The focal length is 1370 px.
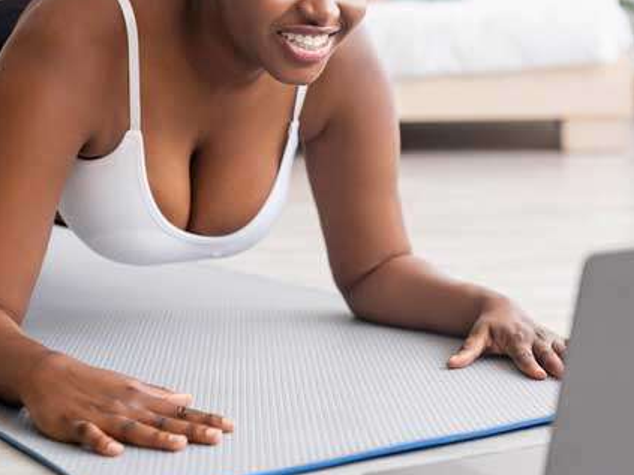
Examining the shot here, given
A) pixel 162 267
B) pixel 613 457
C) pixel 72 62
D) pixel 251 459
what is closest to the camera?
pixel 613 457

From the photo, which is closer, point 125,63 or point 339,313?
point 125,63

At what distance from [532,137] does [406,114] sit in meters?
0.82

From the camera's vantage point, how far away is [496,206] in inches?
133

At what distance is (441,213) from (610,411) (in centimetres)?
232

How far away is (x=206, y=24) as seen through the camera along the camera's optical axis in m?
1.55

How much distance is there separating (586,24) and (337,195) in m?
3.39

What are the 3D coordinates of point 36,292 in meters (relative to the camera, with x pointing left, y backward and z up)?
(0.44, -2.12, -0.09)

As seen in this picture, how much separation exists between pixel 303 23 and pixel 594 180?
8.84ft

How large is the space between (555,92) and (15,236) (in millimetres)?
3835

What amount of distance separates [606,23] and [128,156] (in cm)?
367

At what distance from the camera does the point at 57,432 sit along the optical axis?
1.26m

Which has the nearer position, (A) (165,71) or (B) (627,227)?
(A) (165,71)

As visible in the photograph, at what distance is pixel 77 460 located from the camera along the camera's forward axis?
1.21 meters

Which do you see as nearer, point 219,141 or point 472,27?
point 219,141

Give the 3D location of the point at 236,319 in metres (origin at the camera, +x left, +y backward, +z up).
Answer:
(0.11, -1.89, -0.11)

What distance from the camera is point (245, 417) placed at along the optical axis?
136 cm

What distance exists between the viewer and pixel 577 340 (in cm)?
92

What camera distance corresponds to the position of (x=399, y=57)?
16.5ft

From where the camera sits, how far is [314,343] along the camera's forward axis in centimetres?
171

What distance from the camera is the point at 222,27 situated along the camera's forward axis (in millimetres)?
1535

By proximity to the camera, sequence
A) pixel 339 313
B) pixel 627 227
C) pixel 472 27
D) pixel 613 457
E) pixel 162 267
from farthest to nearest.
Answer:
pixel 472 27 > pixel 627 227 > pixel 162 267 > pixel 339 313 > pixel 613 457

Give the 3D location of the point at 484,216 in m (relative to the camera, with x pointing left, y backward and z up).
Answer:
(-0.38, -3.16, 0.05)
